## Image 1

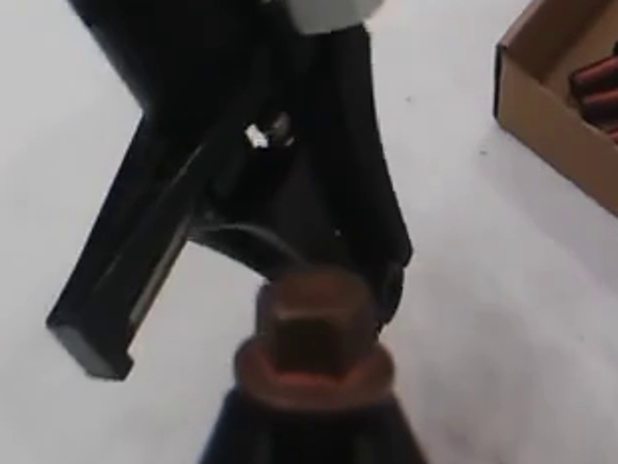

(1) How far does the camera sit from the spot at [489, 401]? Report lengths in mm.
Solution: 397 mm
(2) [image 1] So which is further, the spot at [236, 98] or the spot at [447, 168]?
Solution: the spot at [447, 168]
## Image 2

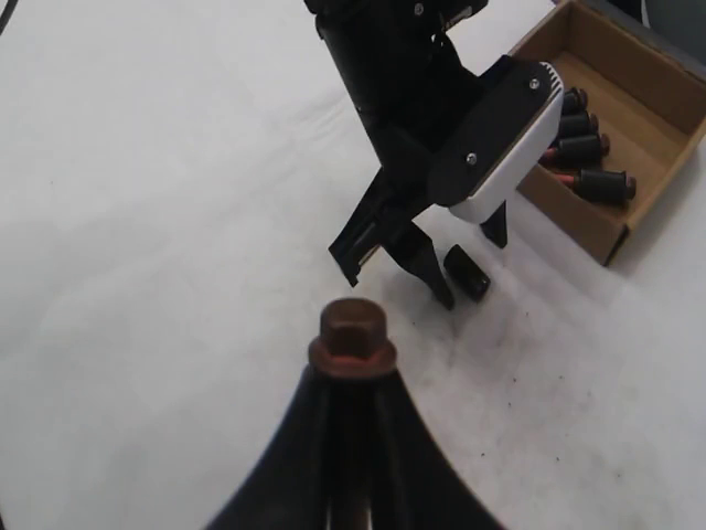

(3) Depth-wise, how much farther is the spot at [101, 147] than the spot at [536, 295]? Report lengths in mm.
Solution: 94 mm
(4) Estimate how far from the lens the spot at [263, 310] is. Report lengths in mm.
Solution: 389 mm
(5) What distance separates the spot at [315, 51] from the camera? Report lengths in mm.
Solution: 543 mm
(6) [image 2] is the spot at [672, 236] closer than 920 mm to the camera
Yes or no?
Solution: yes
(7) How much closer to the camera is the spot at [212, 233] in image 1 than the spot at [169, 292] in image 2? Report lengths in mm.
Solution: 134 mm
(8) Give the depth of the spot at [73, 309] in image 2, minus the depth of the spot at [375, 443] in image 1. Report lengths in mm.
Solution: 287 mm
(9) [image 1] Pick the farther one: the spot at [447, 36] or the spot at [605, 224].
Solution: the spot at [447, 36]
